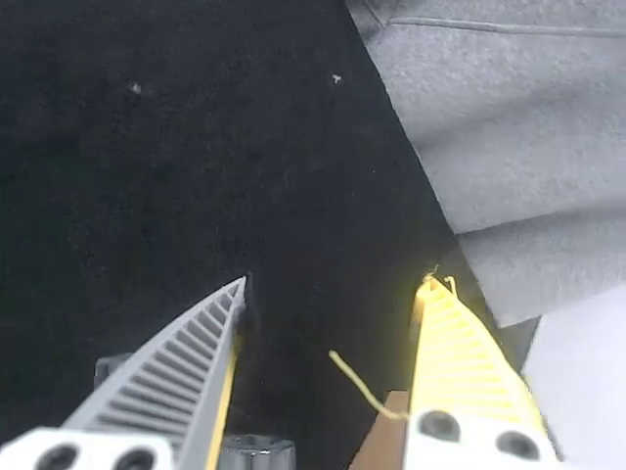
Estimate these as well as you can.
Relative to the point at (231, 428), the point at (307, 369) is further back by 0.041 m.
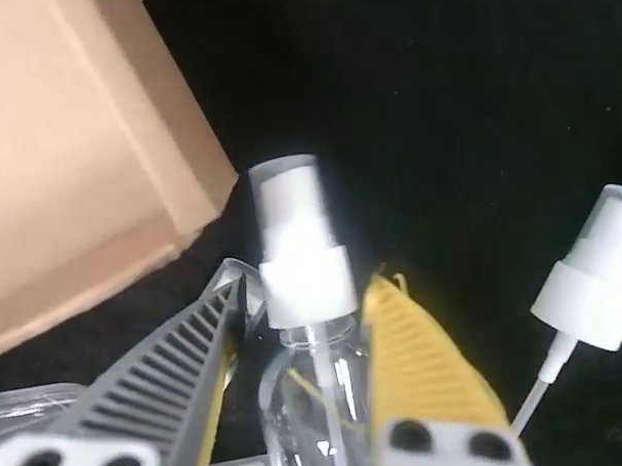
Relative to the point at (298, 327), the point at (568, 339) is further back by 0.021 m.
